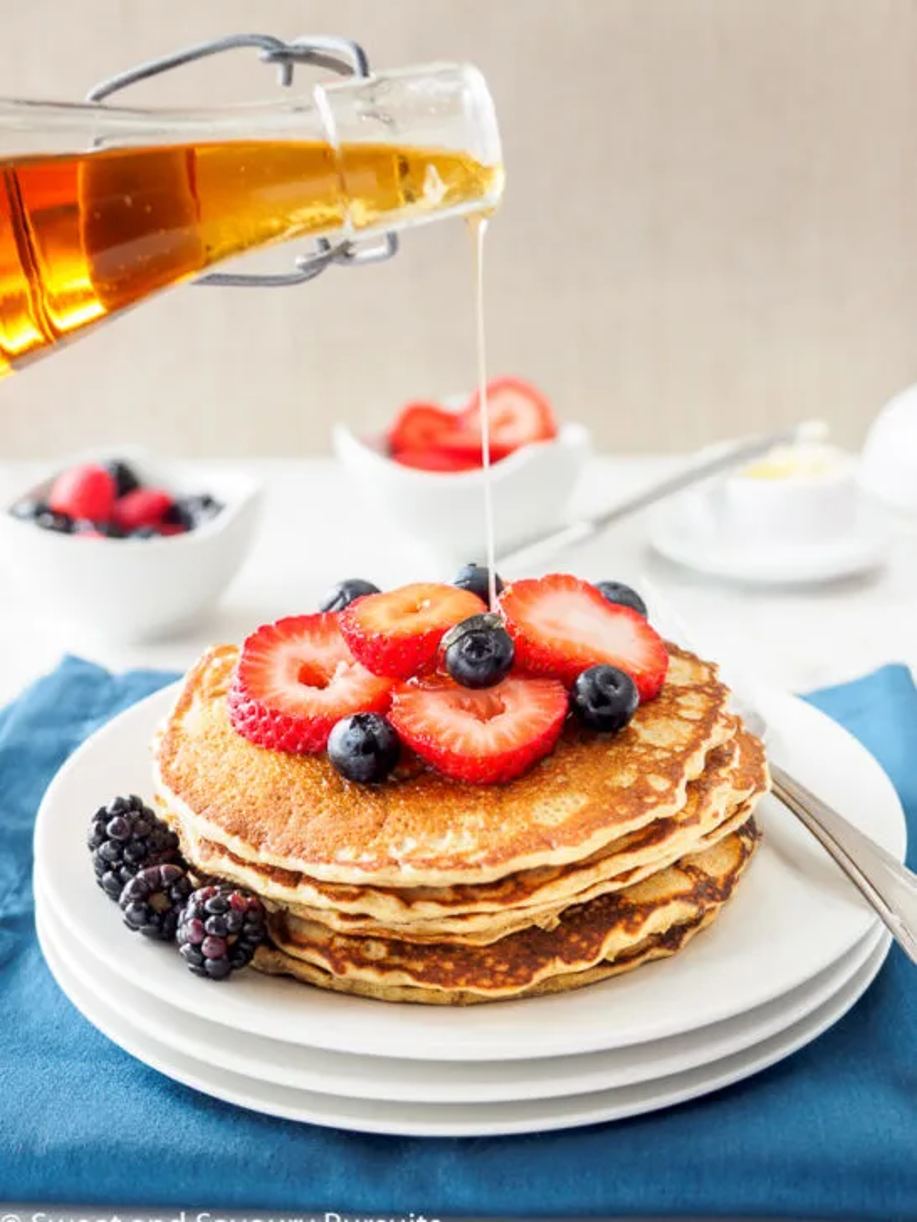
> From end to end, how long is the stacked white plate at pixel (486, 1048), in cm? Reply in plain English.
The estimate for the length of the stacked white plate at pixel (486, 1048) is 19.2 cm.
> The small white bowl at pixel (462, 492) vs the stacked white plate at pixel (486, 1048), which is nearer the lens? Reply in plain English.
Between the small white bowl at pixel (462, 492) and the stacked white plate at pixel (486, 1048), the lens is nearest to the stacked white plate.
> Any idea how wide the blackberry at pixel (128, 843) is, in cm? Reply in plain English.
The blackberry at pixel (128, 843) is roughly 2.3 cm across.
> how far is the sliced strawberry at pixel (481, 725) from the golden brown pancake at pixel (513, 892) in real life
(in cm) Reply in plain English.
The 3D distance between the golden brown pancake at pixel (513, 892) and the sliced strawberry at pixel (481, 725) comes to 4.9 cm.
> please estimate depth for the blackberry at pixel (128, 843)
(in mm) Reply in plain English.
The blackberry at pixel (128, 843) lies at roughly 552 mm from the camera.
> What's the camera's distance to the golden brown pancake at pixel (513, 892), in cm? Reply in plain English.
The golden brown pancake at pixel (513, 892) is at a depth of 51.9 cm.
